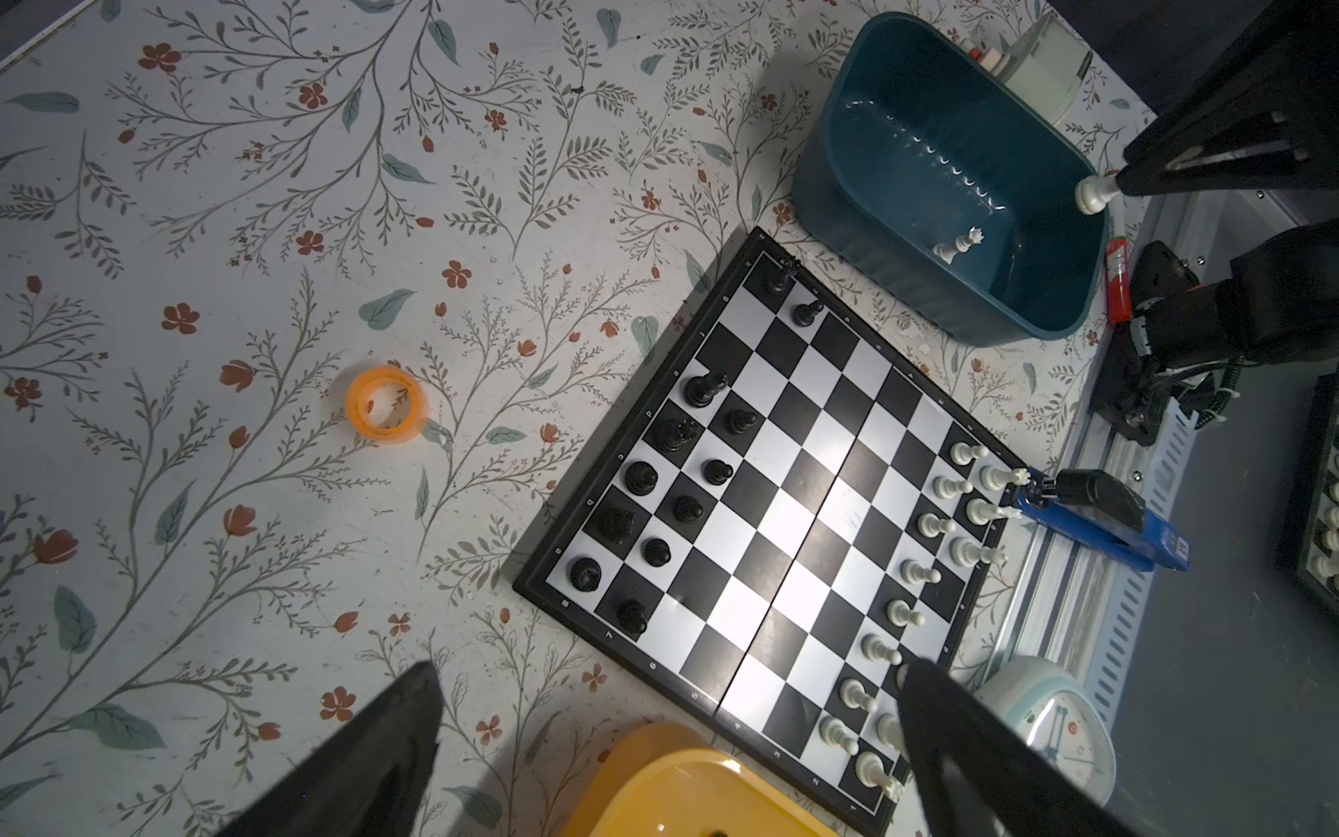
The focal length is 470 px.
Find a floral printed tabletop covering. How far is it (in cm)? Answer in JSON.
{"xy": [309, 190], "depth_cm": 28.1}
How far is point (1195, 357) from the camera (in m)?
0.418
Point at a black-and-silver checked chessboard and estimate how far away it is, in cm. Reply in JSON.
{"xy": [778, 582], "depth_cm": 30.8}
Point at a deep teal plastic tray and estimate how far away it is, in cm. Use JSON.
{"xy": [932, 158], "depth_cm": 41.4}
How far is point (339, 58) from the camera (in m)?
0.297
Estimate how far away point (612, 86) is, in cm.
34.6
